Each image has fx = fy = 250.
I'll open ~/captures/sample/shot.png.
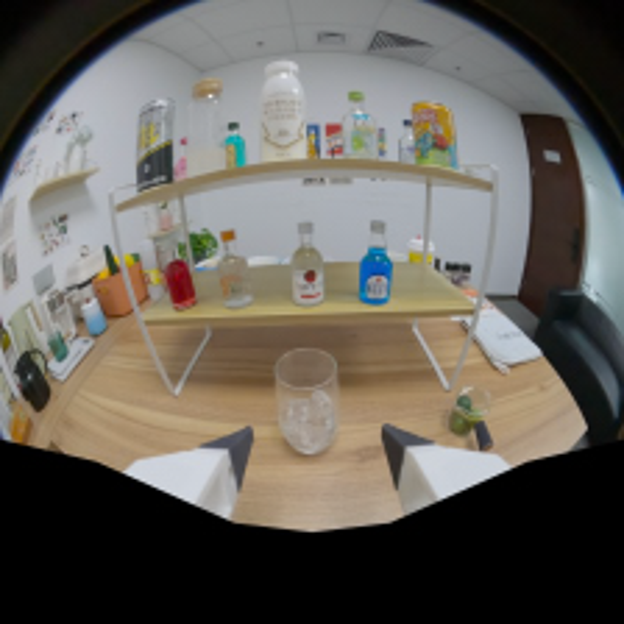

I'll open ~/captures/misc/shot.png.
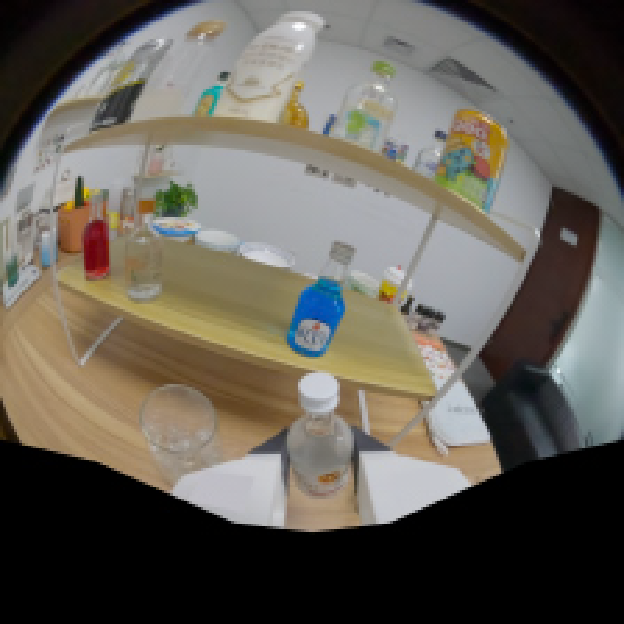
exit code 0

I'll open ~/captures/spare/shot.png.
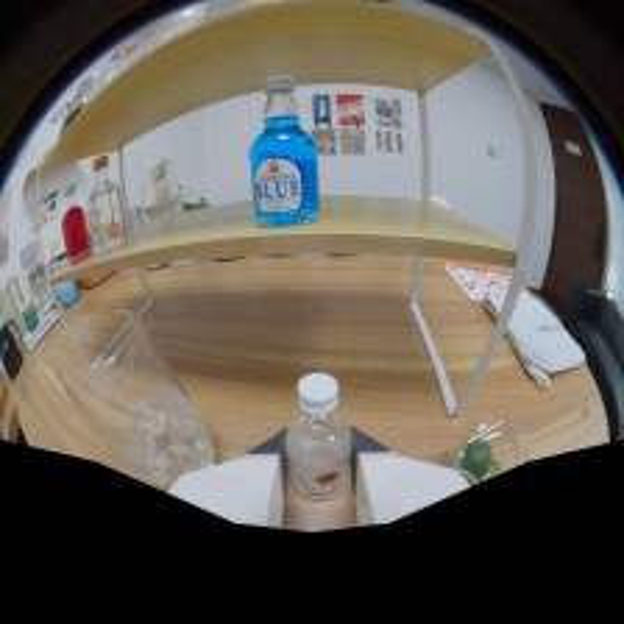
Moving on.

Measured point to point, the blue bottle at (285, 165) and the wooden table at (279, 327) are 23.5 centimetres apart.
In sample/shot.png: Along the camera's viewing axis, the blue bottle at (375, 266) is 27.0 centimetres out.
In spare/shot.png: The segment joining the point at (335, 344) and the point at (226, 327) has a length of 15.4 centimetres.
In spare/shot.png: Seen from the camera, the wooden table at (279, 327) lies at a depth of 32.2 centimetres.
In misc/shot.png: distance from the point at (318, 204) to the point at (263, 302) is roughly 176.0 centimetres
